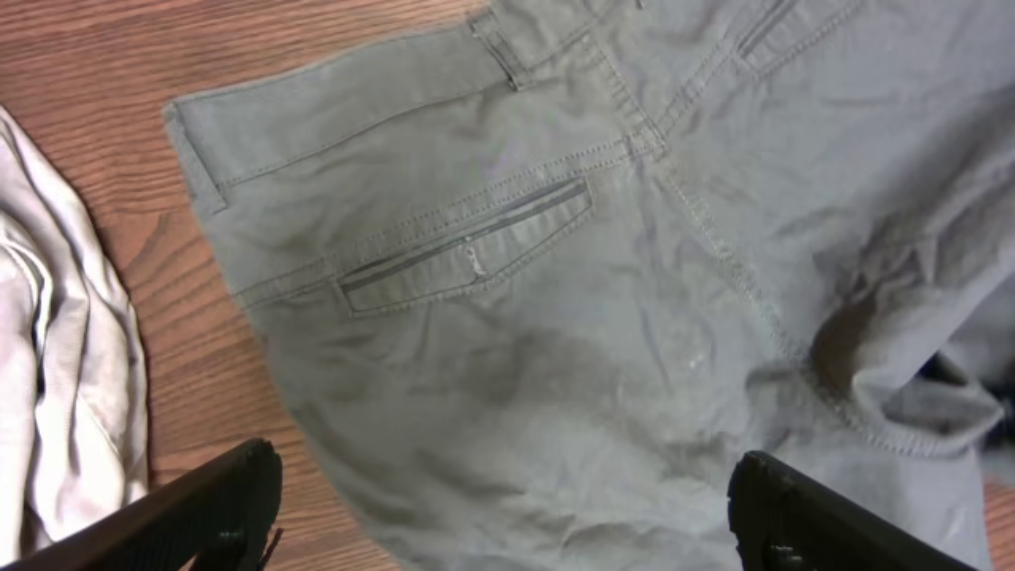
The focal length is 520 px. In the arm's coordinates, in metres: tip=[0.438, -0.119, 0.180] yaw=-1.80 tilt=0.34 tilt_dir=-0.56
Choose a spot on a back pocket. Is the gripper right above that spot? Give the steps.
Back pocket: at (463, 262)
Spot straight below the gripper: (468, 304)
Offset right in the image: about -0.002 m
Offset up in the image: about 0.022 m
Image right, in the arm's axes = (cos(yaw), sin(yaw)) = (cos(-1.80), sin(-1.80)) = (-0.227, -0.974)
Image up, in the arm's axes = (-sin(yaw), cos(yaw)) = (0.974, -0.227)
Move = offset right * image right + offset up * image up = -0.002 * (-0.227, -0.974) + 0.022 * (0.974, -0.227) = (0.022, -0.003) m
New position = tip + move = (0.438, -0.119) + (0.022, -0.003) = (0.460, -0.122) m
Length of the move = sqrt(0.022^2 + (-0.003)^2) = 0.022 m
Lined up (within 0.02 m)? 0.022 >= 0.02, so no
